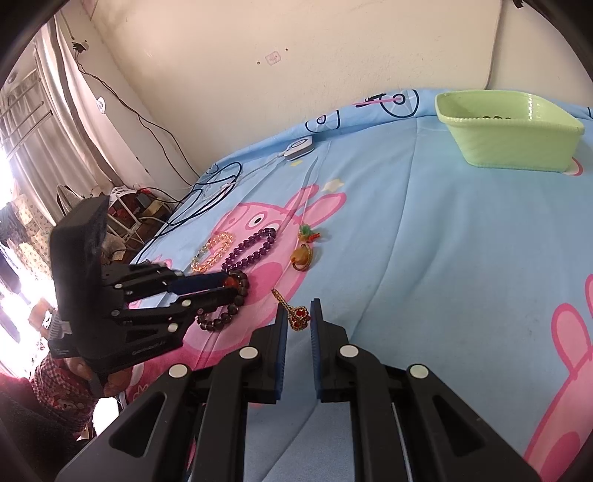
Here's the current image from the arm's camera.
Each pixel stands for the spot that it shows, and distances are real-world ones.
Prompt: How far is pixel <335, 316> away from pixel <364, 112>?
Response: Approximately 14.0 in

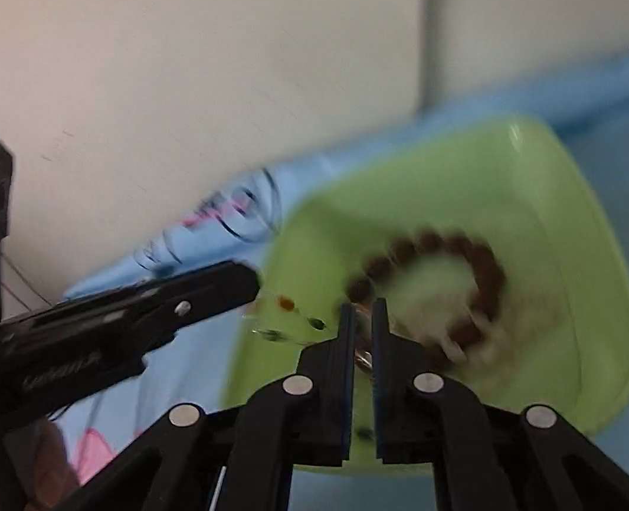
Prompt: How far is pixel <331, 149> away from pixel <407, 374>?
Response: Approximately 8.5 in

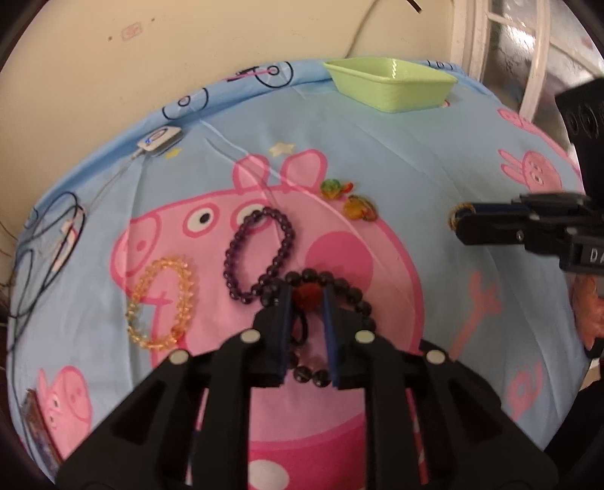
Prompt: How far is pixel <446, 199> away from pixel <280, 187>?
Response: Approximately 5.3 in

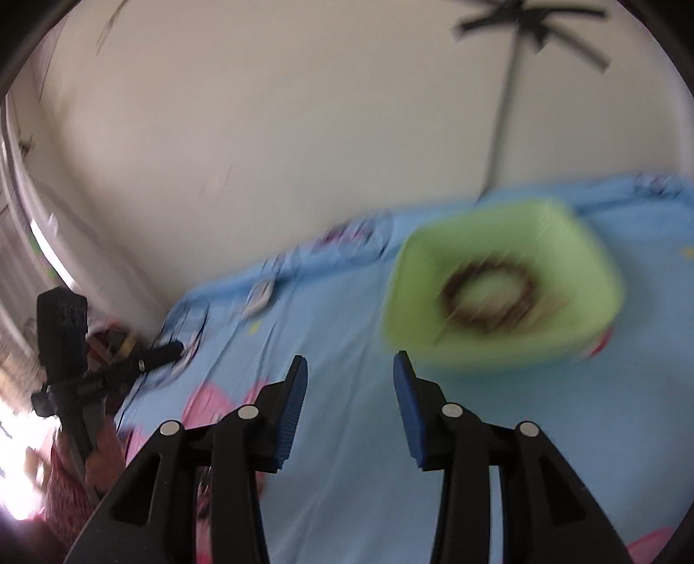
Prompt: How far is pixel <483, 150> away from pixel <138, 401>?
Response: Approximately 29.7 in

